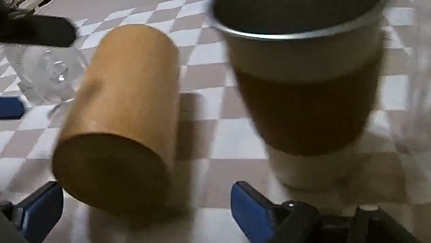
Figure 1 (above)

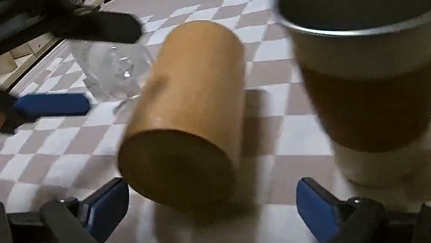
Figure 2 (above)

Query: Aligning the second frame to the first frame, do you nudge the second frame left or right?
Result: Left.
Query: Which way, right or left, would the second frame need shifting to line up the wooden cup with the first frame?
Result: Left.
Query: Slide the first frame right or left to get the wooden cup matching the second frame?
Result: Right.
